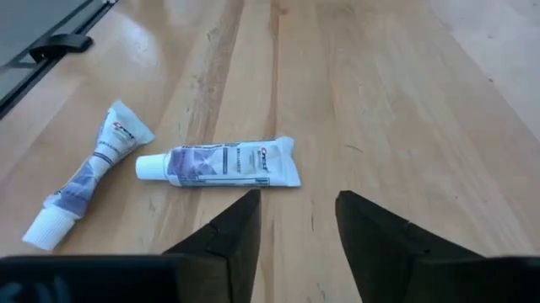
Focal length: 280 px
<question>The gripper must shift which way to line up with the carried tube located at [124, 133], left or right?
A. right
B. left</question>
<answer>B</answer>
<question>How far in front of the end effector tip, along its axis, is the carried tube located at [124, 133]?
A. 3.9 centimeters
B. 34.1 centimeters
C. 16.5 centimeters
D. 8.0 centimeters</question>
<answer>D</answer>
